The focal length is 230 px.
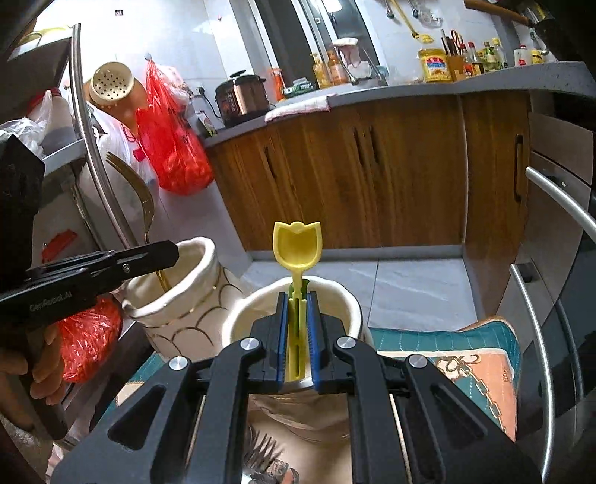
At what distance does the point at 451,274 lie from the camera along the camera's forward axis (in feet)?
2.793

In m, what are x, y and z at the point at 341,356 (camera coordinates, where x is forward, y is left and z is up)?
(0.073, -0.016, -0.040)

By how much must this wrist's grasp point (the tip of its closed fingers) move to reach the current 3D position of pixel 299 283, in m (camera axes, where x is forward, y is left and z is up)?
(-0.013, -0.001, 0.017)

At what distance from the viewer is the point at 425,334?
0.201 meters

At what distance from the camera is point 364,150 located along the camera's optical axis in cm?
81.1

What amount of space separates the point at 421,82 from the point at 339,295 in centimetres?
128.6

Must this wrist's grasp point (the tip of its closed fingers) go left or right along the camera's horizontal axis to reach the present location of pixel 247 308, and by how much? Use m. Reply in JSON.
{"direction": "left", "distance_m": 0.031}

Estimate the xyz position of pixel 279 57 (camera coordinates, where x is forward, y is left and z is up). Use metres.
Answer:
(1.224, 0.113, 1.327)

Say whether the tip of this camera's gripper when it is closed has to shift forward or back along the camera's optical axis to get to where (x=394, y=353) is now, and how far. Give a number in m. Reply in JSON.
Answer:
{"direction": "forward", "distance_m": 0.060}

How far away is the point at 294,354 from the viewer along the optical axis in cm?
10.6

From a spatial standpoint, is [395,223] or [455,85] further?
[395,223]

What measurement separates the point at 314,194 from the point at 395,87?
0.580 metres

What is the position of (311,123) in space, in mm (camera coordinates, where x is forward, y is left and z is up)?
(821, -66, 480)

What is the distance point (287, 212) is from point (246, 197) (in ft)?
0.760

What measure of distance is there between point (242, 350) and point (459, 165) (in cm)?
95.8

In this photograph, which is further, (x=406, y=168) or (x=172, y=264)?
(x=406, y=168)

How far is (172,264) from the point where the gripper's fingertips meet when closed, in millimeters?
87

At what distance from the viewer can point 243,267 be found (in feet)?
4.490

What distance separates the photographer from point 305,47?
44.50 inches

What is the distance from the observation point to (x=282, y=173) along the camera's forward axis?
99.5cm

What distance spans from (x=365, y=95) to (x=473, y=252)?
0.728 m

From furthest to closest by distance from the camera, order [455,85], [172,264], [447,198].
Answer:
[447,198], [455,85], [172,264]

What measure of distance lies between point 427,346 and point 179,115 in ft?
3.533

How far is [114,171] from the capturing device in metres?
0.491

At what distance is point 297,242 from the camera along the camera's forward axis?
11.7 centimetres

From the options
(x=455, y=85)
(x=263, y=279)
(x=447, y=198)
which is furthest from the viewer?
(x=263, y=279)

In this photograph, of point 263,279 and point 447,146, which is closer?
point 447,146
